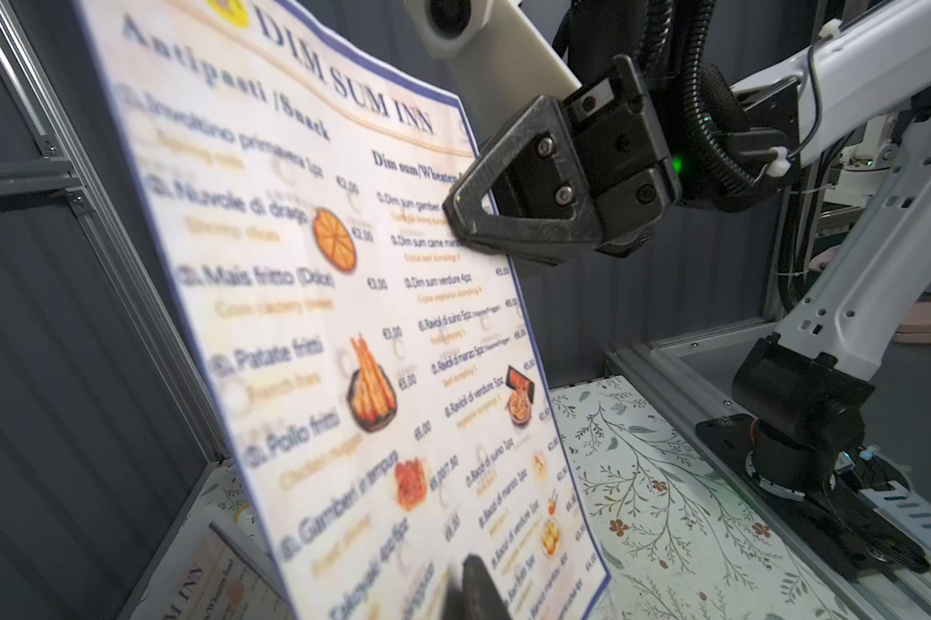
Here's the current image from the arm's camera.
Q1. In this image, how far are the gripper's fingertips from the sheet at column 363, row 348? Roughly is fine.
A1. 5 cm

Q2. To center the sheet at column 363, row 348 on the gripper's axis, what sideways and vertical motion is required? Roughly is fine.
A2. left 1 cm, up 5 cm

